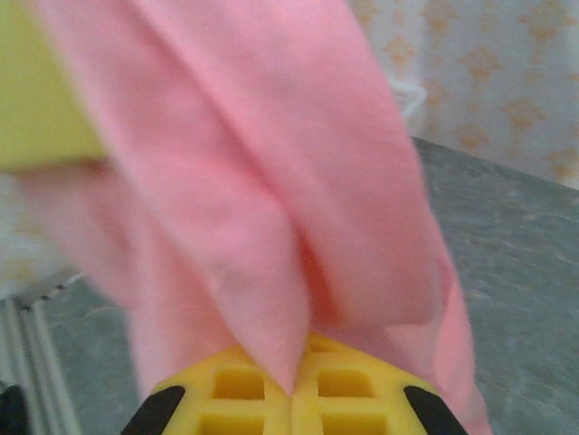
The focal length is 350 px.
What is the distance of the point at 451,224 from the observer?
520 mm

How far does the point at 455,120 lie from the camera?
0.597m

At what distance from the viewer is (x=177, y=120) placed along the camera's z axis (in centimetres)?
7.1

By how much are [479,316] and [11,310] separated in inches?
29.54

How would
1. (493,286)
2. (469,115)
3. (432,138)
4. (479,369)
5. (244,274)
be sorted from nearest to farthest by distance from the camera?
(244,274)
(479,369)
(493,286)
(469,115)
(432,138)

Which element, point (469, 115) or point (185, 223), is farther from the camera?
point (469, 115)

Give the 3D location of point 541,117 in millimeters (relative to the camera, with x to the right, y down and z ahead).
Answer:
(347, -136, 489)

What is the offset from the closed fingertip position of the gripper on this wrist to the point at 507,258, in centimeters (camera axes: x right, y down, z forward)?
(28.1, 2.3, 36.6)

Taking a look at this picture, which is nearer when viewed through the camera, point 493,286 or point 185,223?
point 185,223

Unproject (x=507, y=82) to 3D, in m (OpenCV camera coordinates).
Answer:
(0.303, -0.186, 0.497)

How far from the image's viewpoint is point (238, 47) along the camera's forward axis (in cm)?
6.7

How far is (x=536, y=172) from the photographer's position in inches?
21.30

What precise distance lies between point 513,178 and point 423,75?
22.1 cm

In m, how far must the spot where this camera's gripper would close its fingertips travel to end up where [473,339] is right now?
0.386

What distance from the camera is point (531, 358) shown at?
1.226ft

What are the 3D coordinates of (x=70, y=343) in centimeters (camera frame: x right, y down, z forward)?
(-34.3, 19.7, 53.8)

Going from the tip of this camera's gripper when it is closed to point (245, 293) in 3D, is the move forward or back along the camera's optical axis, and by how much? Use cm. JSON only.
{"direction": "back", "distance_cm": 2.7}

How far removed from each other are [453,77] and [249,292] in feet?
1.961

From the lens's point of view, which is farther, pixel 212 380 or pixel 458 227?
pixel 458 227

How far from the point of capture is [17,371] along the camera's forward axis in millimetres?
524

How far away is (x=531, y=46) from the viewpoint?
44.8 cm

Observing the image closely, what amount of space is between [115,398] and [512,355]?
48.4 centimetres

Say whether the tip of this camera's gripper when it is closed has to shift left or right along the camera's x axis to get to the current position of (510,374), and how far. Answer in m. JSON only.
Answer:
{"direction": "right", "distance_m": 0.228}

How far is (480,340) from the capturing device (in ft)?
1.309

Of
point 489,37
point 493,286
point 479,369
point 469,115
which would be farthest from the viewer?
point 469,115

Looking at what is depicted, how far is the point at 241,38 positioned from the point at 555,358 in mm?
454

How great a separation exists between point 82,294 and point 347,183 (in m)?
0.668
